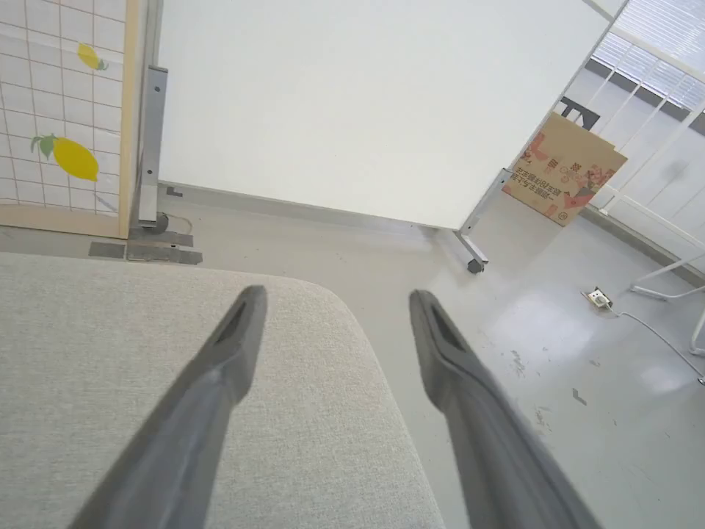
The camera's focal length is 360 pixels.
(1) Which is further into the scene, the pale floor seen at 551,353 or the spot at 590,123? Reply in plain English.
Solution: Ranking the pale floor seen at 551,353 and the spot at 590,123 by depth, the farther comes out as the spot at 590,123.
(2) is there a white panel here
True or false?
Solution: true
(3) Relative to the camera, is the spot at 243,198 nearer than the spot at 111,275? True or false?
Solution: false
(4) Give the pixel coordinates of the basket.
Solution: The camera can't see the basket from here.
